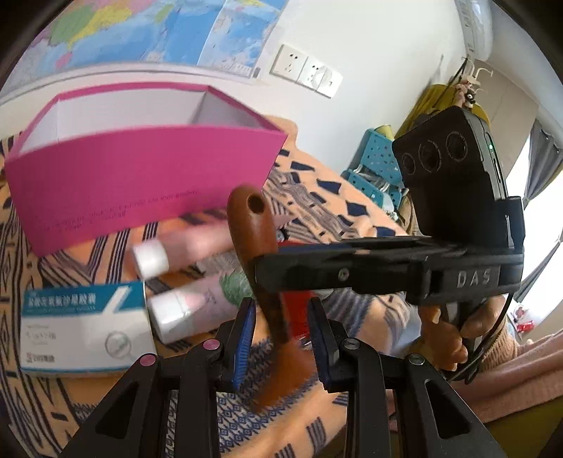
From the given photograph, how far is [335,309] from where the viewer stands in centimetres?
21.0

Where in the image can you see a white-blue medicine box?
(80, 327)

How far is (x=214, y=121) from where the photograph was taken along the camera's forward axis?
31.7cm

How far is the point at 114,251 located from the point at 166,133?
11.4 cm

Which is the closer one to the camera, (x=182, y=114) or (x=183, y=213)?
(x=183, y=213)

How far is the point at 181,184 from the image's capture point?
18.7 centimetres

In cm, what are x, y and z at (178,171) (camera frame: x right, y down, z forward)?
(-9.5, -7.0, 17.4)

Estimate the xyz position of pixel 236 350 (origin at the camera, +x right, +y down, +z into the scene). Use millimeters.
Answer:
(-18, 40, 77)

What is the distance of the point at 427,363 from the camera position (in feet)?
0.191

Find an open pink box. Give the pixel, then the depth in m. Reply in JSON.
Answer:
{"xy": [140, 169], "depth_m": 0.143}

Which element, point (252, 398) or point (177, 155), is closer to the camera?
point (252, 398)

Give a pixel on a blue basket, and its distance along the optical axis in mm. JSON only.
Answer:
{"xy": [376, 166], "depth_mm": 823}

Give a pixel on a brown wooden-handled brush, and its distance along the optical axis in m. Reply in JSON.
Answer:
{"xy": [260, 253], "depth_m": 0.092}

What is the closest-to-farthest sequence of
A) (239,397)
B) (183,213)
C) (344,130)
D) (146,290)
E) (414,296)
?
(414,296) → (239,397) → (146,290) → (183,213) → (344,130)

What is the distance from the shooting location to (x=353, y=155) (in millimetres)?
872

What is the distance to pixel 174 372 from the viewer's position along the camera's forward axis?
64 mm

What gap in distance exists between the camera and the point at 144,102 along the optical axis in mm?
248

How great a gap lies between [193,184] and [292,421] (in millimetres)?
226

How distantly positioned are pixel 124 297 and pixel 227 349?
0.321 ft

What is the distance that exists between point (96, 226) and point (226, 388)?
0.185 metres

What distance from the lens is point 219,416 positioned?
10.6 centimetres
